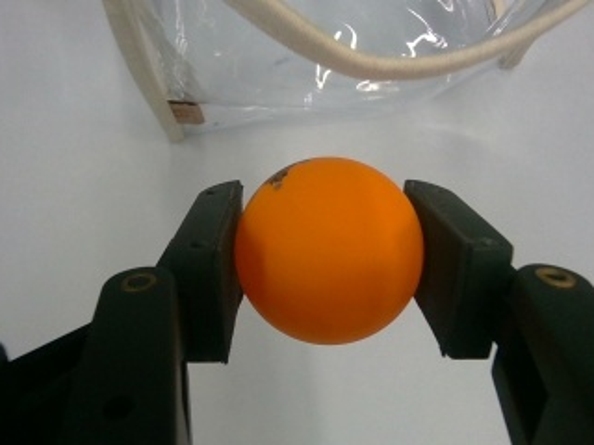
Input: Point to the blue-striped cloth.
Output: Not in the image.
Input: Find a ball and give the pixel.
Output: (329, 251)
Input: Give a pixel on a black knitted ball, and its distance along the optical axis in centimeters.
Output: No black knitted ball in view.
